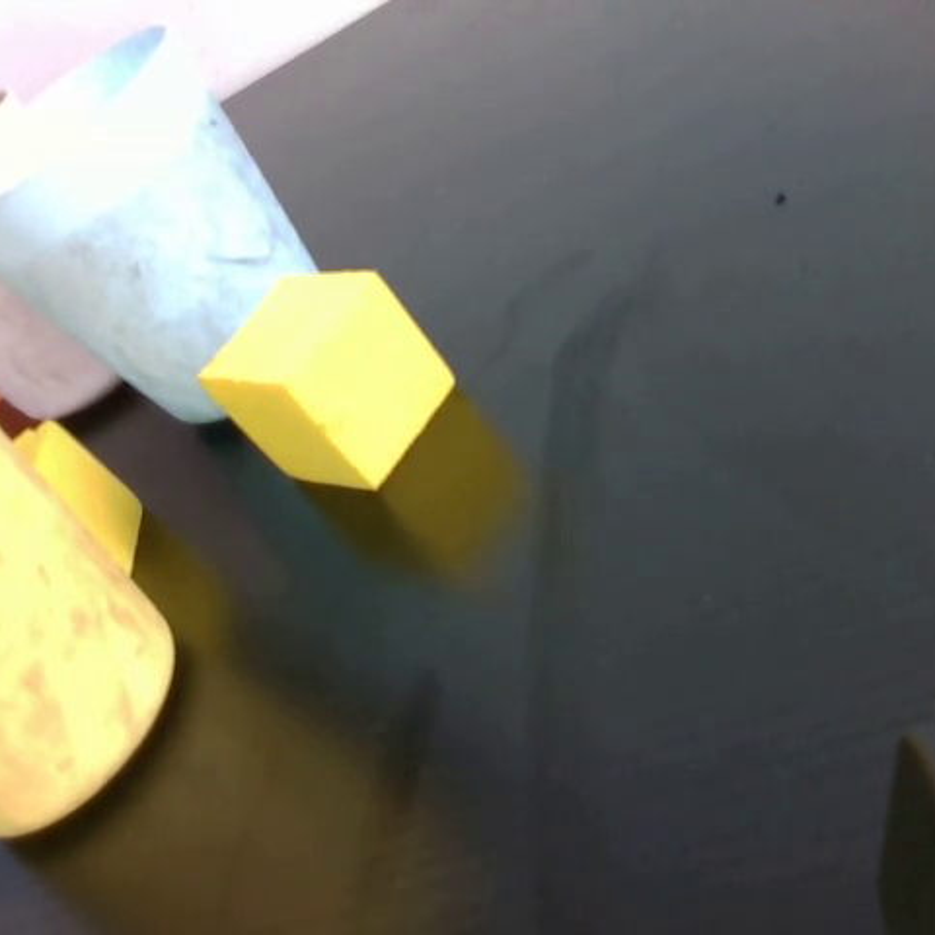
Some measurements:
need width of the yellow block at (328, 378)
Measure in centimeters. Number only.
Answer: 4.4
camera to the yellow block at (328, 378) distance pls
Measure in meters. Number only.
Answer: 0.225
